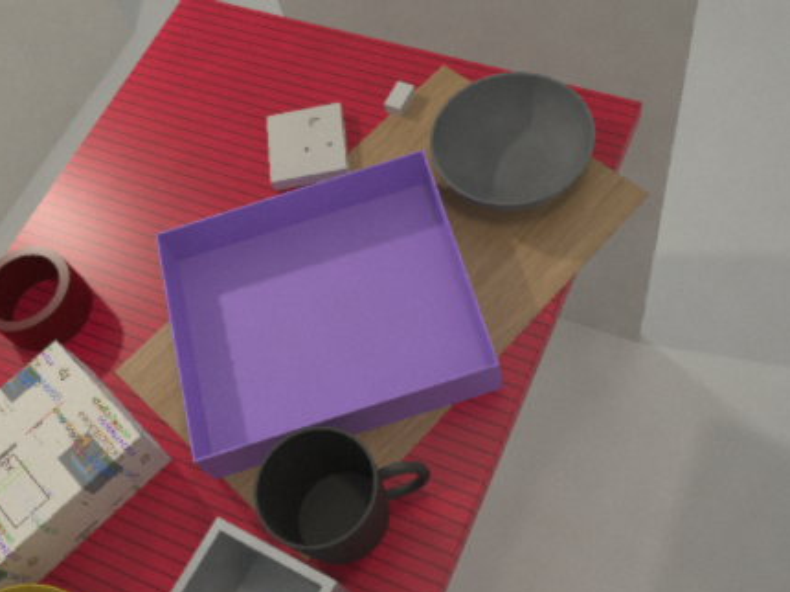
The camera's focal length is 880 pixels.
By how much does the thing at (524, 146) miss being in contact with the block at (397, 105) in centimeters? Approximately 6.5 cm.
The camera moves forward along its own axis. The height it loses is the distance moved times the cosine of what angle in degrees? Approximately 31°.
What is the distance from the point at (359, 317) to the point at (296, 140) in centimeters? Approximately 22.3 cm.
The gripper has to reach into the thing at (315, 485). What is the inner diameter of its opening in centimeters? Approximately 9.4 cm.
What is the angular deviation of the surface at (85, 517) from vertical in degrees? Approximately 0°.
